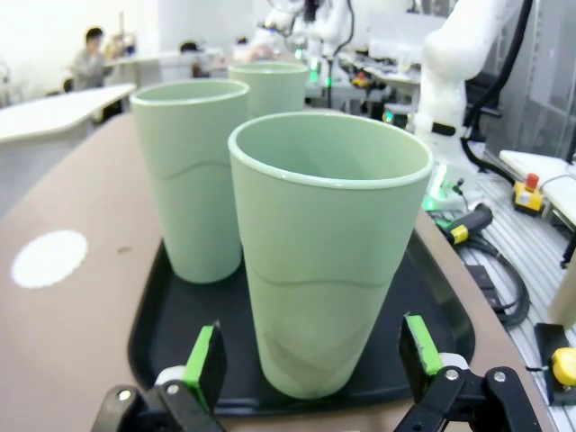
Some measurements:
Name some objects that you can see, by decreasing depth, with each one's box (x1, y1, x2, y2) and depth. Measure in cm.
- white table: [106, 48, 223, 86]; 264.8 cm
- white table: [338, 53, 420, 95]; 199.9 cm
- white table: [0, 84, 136, 148]; 86.7 cm
- white table: [500, 150, 576, 225]; 68.3 cm
- red emergency stop button: [526, 173, 539, 192]; 68.2 cm
- green plastic cup: [229, 61, 309, 118]; 31.1 cm
- white round coaster: [11, 230, 87, 289]; 29.3 cm
- black tray: [129, 234, 475, 417]; 24.6 cm
- green plastic cup: [130, 79, 248, 284]; 19.5 cm
- green plastic cup: [229, 112, 433, 399]; 10.4 cm

